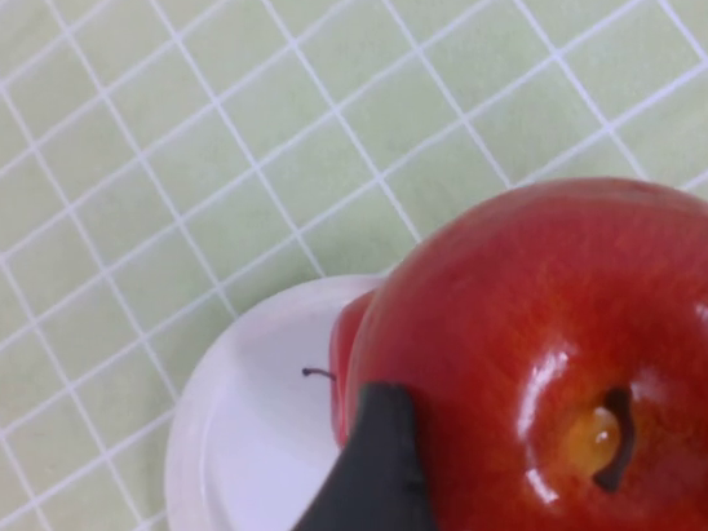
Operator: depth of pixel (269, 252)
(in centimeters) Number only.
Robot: 38
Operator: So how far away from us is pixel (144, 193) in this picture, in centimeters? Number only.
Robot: 40
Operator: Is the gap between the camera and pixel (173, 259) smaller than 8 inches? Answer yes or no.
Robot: No.
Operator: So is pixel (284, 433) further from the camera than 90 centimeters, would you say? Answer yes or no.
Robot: No.
